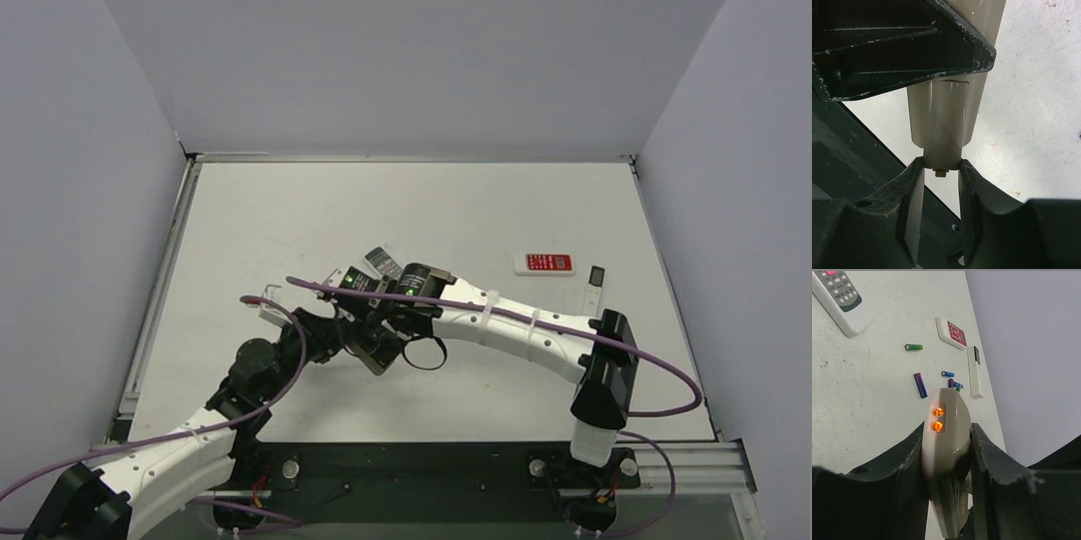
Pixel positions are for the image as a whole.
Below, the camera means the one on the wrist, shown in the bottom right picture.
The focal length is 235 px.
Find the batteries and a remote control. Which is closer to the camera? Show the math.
Batteries: pixel (920, 385), depth: about 38.9 cm
Remote control: pixel (947, 453), depth: about 9.6 cm
Depths: 9.6 < 38.9
Closer: remote control
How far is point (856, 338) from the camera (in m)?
0.29
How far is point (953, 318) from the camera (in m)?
0.62
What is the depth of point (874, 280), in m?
0.35
